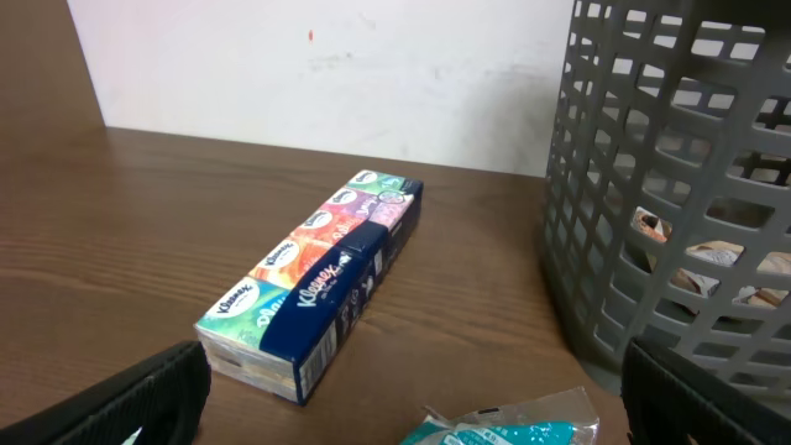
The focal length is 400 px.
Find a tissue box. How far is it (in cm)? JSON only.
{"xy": [273, 329], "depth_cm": 25.0}
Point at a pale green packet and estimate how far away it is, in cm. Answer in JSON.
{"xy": [550, 420], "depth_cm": 18.2}
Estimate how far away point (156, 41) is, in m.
0.579
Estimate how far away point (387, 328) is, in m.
0.327
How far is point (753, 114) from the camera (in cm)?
15.9
